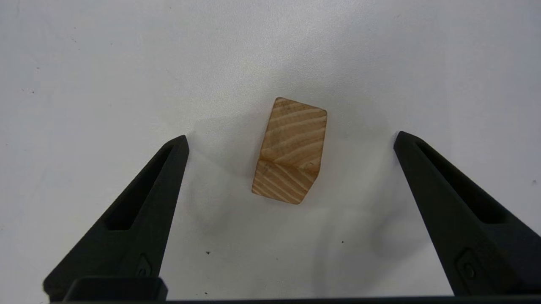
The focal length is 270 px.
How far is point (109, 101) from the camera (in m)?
0.128
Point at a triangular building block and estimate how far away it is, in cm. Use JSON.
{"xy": [292, 150], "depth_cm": 10.9}
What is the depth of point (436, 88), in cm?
12.0
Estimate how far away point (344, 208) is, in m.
0.134
